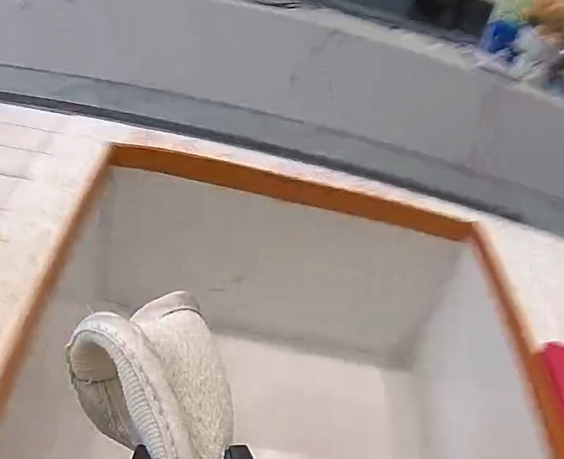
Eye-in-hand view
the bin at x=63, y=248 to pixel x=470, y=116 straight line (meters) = 1.67
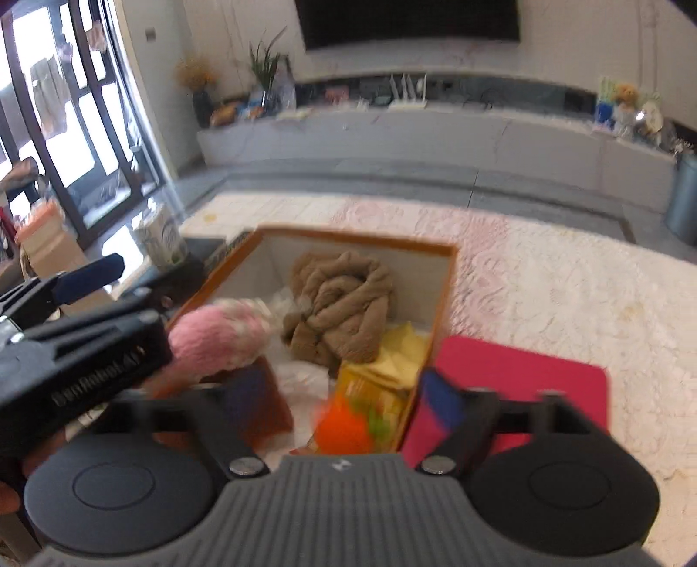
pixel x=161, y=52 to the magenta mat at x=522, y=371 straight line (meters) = 2.83
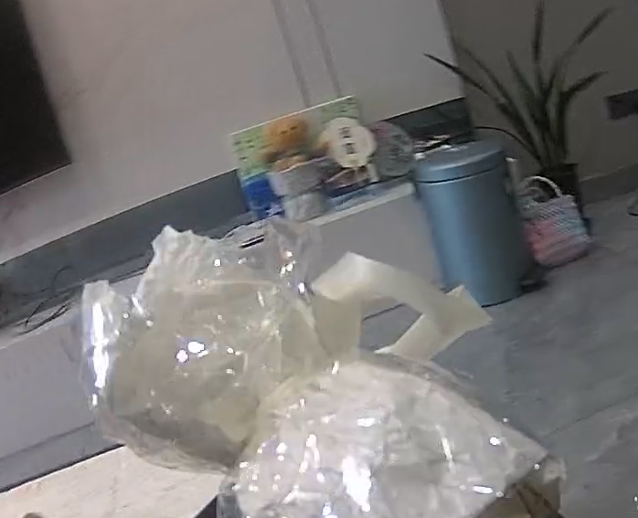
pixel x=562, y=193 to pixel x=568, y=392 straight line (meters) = 0.86
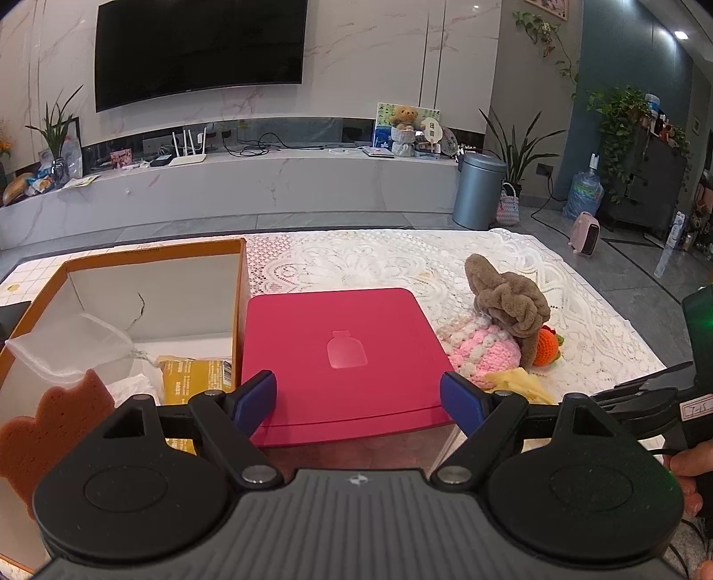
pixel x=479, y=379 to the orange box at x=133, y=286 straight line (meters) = 0.36
